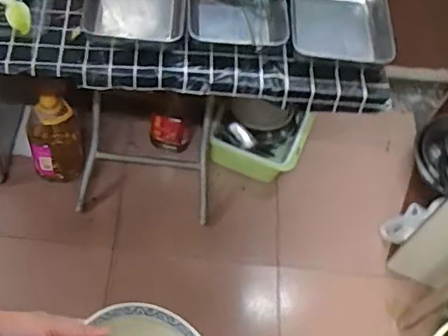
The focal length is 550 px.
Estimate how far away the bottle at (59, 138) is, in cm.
162.9
